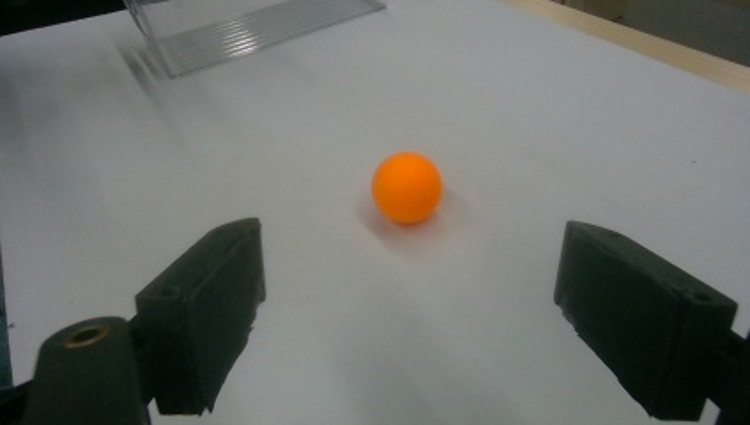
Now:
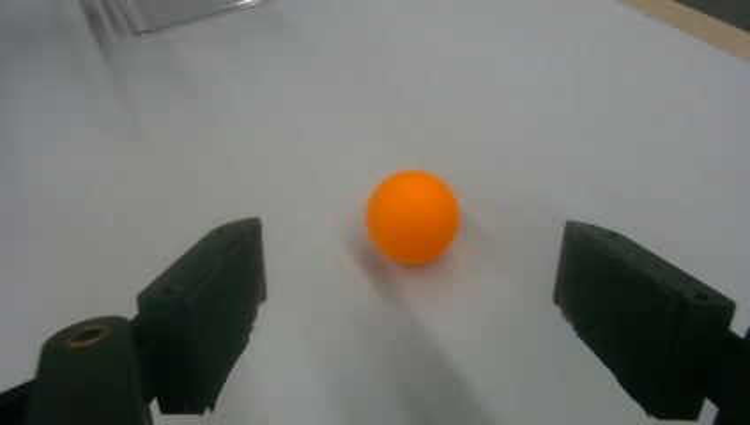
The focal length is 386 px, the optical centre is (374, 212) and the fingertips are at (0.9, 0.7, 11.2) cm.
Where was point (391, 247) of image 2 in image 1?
[390, 211]
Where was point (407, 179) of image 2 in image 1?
[403, 159]
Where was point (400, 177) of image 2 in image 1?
[397, 158]
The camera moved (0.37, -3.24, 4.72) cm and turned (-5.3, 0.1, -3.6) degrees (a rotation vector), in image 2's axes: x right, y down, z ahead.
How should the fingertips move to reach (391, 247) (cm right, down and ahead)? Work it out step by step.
Same point in image 1: (390, 211)
Lens distortion: small
Without the rotation = (390, 211) rotated by (5.3, -0.1, 3.6) degrees = (391, 176)
Disparity in y = 176 - 247 = -71 px
Pixels from centre = 176 - 212 = -36 px
Depth = (focal length * move down - pixels from centre * move ahead) / disparity = (386 * (-3.24) - (-36) * 4.72) / (-71) = (-1250.64 - (-169.92)) / (-71) = -1080.72 / (-71) = 15.2 cm
Right of the camera = (x - centre x) * depth / focal length = (391 - 374) * 15.2 / 386 = 0.7 cm
Down from the camera = (y - centre y) * depth / focal length = (247 - 212) * 15.2 / 386 = 1.4 cm
From the fingertips = (right, down, depth) - fingertips = (0.7, 1.4, 15.2) - (0.9, 0.7, 11.2) = (-0.2, 0.7, 4.0) cm
Is that point where the fingertips would close? no
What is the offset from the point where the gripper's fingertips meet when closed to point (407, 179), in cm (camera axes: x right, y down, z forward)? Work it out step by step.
Same point in image 1: (403, 159)
Lens distortion: small
Without the rotation = (403, 159) rotated by (5.3, -0.1, 3.6) degrees = (407, 124)
Disparity in y = 124 - 179 = -55 px
Pixels from centre = 124 - 212 = -88 px
Depth = (focal length * move down - pixels from centre * move ahead) / disparity = (386 * (-3.24) - (-88) * 4.72) / (-55) = (-1250.64 - (-415.36)) / (-55) = -835.28 / (-55) = 15.2 cm
Right of the camera = (x - centre x) * depth / focal length = (407 - 374) * 15.2 / 386 = 1.3 cm
Down from the camera = (y - centre y) * depth / focal length = (179 - 212) * 15.2 / 386 = -1.3 cm
From the fingertips = (right, down, depth) - fingertips = (1.3, -1.3, 15.2) - (0.9, 0.7, 11.2) = (0.4, -2.0, 4.0) cm
Is that point where the fingertips would close? no
